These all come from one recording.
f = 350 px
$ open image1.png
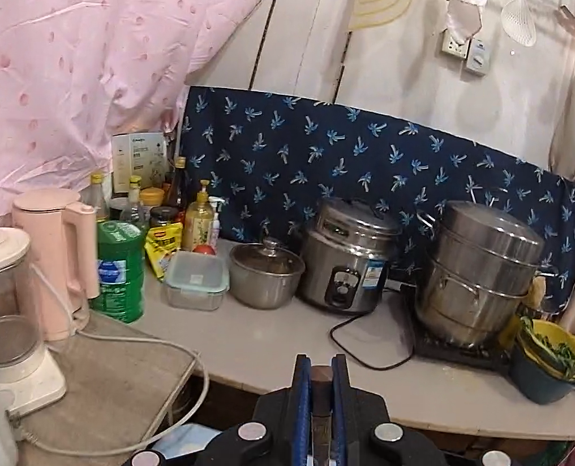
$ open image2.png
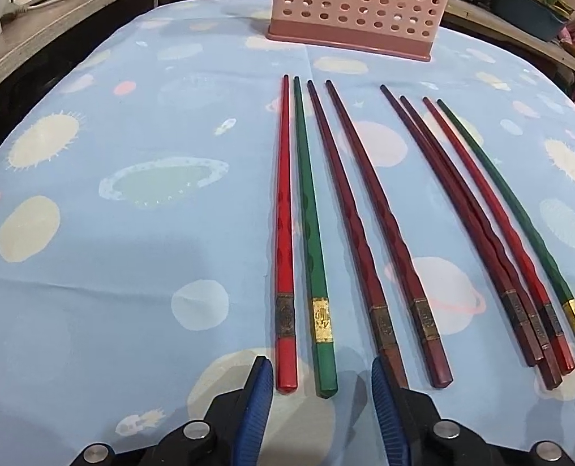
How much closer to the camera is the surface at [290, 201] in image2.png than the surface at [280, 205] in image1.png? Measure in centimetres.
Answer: 94.8 centimeters
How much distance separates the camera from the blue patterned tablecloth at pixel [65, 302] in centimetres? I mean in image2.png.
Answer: 13.4 centimeters
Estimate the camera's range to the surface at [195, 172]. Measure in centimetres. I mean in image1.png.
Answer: 113.3 centimeters
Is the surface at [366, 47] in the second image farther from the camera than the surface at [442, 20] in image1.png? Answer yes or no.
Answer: No
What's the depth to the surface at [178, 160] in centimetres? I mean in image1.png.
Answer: 94.9 centimeters
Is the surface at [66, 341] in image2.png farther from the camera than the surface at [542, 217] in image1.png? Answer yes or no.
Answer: No
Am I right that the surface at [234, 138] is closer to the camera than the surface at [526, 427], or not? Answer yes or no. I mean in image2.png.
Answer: No
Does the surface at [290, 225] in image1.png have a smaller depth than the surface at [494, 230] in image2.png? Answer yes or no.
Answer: No
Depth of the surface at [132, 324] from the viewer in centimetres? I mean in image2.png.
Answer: 13.1 centimeters
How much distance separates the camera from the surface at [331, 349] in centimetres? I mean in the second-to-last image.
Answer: 72.3 centimeters
